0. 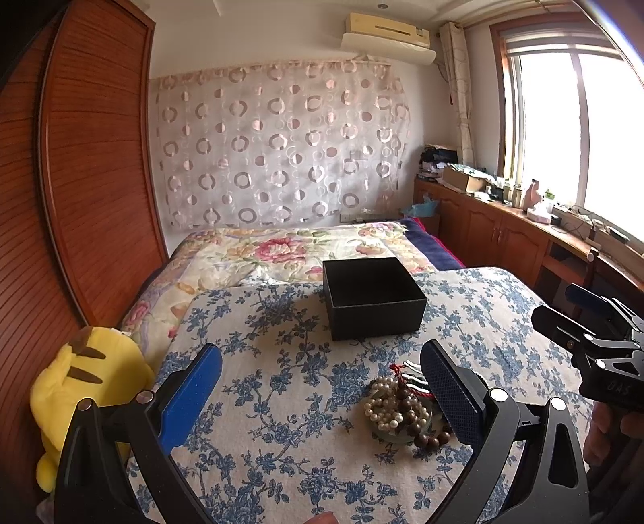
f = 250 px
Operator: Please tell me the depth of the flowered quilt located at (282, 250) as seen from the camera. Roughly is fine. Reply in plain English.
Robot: That's 126 centimetres.
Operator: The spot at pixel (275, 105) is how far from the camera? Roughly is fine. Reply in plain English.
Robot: 168 centimetres from the camera.
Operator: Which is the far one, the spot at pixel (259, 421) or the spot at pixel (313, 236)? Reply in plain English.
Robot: The spot at pixel (313, 236) sits farther back.
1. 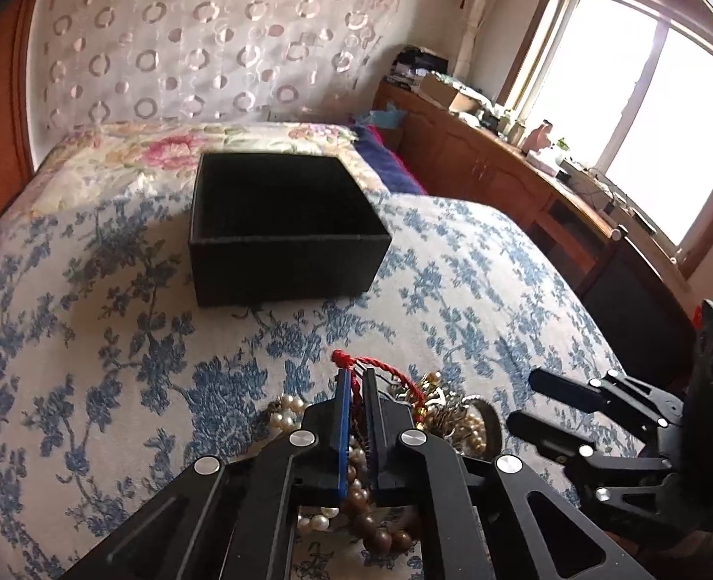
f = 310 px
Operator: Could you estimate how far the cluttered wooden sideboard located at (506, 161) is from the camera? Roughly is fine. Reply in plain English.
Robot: About 123 centimetres from the camera.
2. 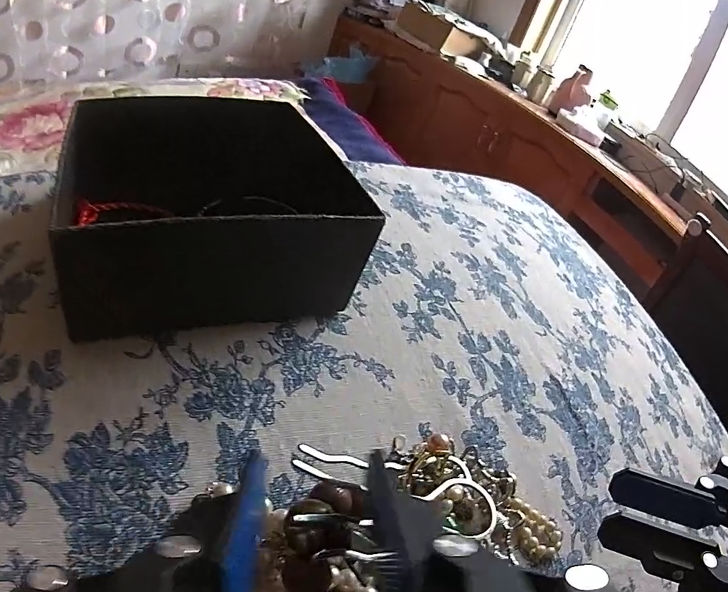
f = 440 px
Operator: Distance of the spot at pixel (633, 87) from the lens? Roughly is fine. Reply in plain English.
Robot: Maybe 141 centimetres.
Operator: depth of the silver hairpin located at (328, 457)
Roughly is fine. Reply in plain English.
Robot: The depth is 15 centimetres.
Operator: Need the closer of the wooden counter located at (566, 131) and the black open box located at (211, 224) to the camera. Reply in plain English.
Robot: The black open box is closer to the camera.
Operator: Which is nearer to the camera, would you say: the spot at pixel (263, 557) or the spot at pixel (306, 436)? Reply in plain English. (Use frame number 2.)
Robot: The spot at pixel (263, 557) is closest.
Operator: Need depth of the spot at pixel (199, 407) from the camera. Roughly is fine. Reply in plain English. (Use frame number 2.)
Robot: I'd say 15 centimetres.
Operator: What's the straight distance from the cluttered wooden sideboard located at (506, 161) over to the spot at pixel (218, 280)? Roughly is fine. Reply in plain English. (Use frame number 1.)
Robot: I'd say 145 centimetres.
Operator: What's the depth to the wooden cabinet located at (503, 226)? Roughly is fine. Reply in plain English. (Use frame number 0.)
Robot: I'd estimate 123 centimetres.
